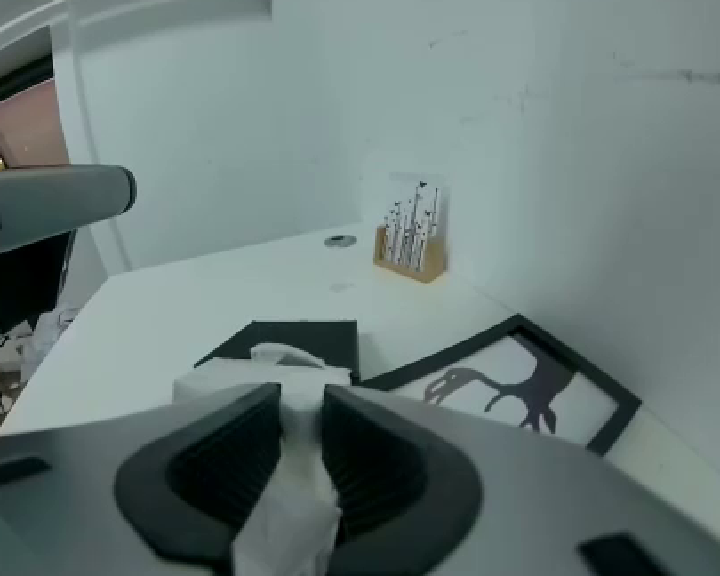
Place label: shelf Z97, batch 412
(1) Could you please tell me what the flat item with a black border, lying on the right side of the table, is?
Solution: A picture frame
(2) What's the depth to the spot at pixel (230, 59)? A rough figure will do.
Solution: around 80 cm
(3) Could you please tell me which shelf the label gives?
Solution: Shelf Z97
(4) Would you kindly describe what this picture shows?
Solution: A gripper holds a piece of white tissue above a dark box on a white table, with a black-framed picture and a wooden holder with a patterned card near the wall.
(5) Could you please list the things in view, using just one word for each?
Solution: Table, wall, gripper, tissue, box, frame, holder, card
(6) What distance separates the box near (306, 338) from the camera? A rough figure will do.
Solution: around 24 cm
